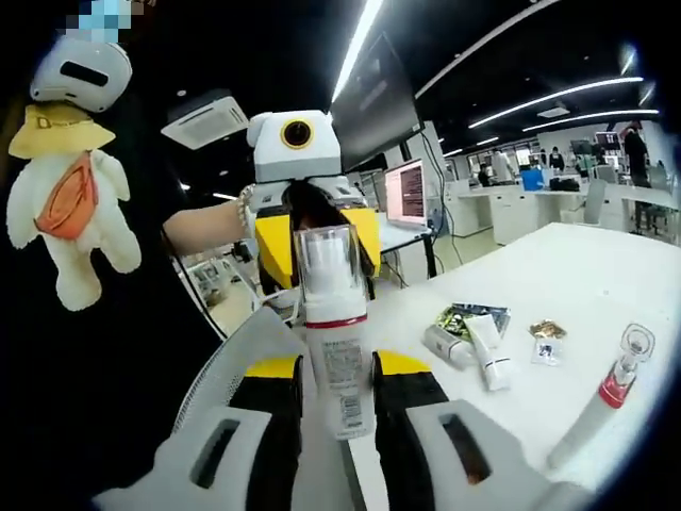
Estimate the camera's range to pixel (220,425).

4.6 centimetres

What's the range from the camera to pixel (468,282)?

54.6 centimetres

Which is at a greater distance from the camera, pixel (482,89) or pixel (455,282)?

pixel (482,89)

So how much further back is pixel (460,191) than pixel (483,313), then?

289.0 centimetres

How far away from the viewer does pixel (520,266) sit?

50.3 centimetres

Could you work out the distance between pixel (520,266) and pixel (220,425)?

73.7 centimetres

